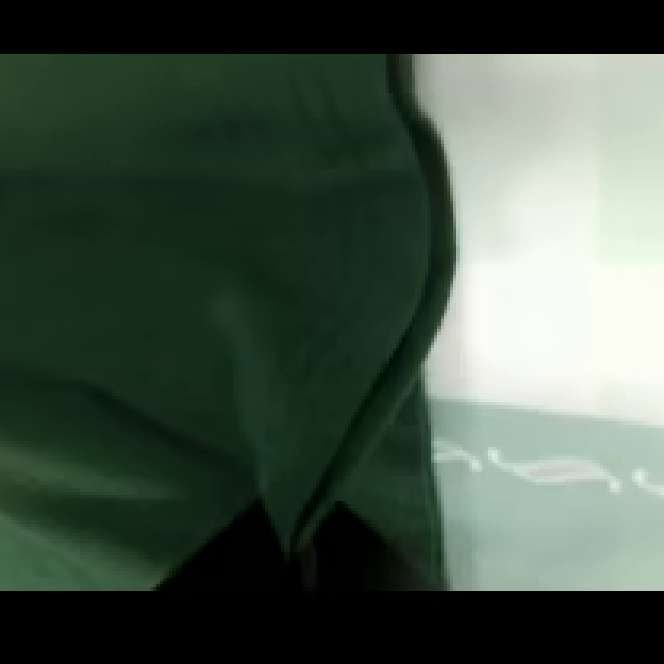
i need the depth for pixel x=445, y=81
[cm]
16.5 centimeters
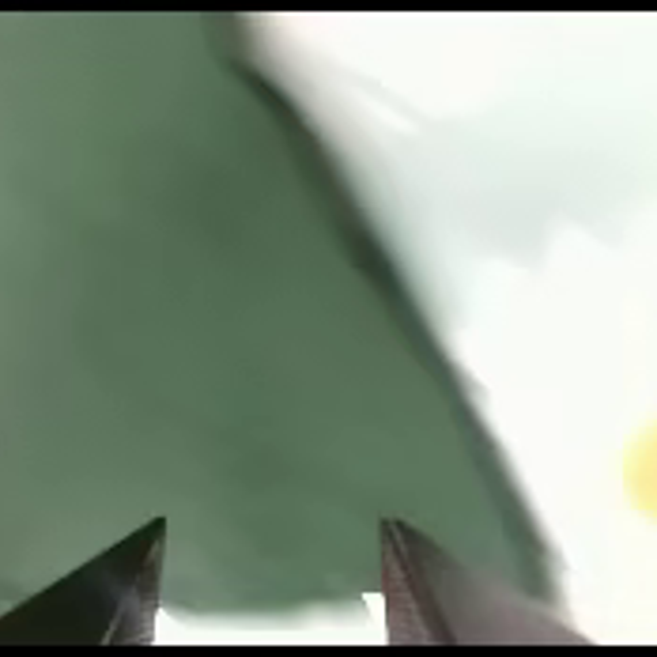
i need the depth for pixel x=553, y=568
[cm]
24.9 centimeters
